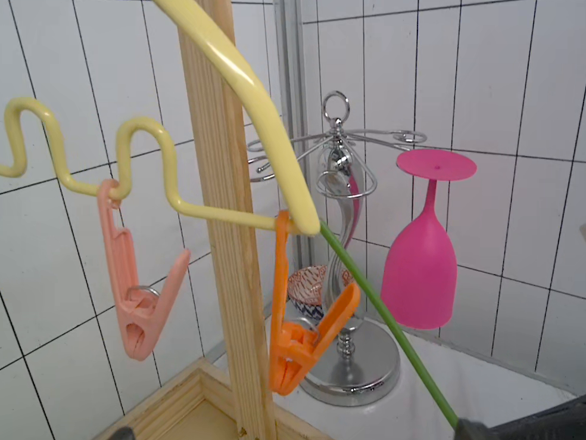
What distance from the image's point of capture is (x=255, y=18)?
58.0 centimetres

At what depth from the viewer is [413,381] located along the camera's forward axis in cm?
51.4

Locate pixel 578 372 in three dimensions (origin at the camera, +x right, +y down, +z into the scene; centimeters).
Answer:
(37.5, 18.7, 53.7)

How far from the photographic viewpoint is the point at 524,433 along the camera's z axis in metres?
0.184

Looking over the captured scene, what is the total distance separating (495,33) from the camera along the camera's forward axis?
467mm

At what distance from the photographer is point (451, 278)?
0.425 meters

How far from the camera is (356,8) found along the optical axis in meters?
0.560

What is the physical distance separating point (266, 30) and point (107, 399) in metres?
0.528

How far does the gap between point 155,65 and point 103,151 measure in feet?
0.378

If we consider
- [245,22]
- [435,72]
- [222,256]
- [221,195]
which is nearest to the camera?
[221,195]

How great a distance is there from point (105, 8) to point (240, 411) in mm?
421

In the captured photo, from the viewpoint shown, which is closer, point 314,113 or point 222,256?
point 222,256

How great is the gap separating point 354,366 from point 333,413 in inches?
2.65

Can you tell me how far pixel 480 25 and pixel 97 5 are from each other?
0.429 metres

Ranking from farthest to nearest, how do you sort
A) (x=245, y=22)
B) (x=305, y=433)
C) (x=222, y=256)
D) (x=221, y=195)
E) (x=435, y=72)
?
(x=245, y=22) → (x=435, y=72) → (x=305, y=433) → (x=222, y=256) → (x=221, y=195)

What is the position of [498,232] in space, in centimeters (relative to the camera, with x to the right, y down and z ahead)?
(27.4, 1.5, 54.2)

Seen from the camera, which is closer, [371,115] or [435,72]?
[435,72]

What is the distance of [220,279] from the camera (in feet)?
1.233

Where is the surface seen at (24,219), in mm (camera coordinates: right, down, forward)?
(-268, -1, 397)

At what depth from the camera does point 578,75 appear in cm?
43.3

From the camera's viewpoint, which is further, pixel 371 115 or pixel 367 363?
pixel 371 115

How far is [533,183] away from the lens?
1.631ft

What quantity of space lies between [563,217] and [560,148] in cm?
8.0
